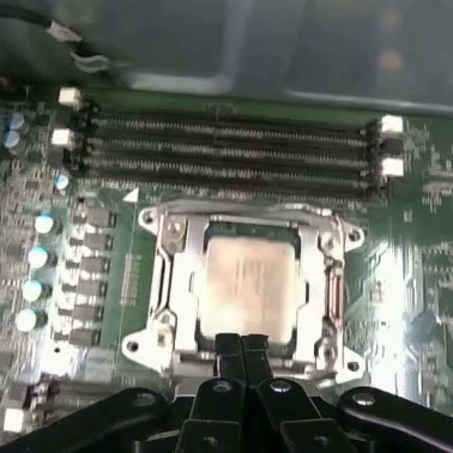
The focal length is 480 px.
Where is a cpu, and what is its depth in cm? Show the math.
Location: (246, 287)
Endpoints: (198, 280), (304, 292)
Span in pixels = sqrt((304 - 198)**2 + (292 - 280)**2) = 107 px
Actual span ~ 4.6 cm
Depth = focal length * actual span / span in pixels = 480 * 4.6 / 107 = 20.6 cm
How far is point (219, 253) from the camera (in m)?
0.206
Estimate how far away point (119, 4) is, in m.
0.178
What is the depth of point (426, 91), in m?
0.216
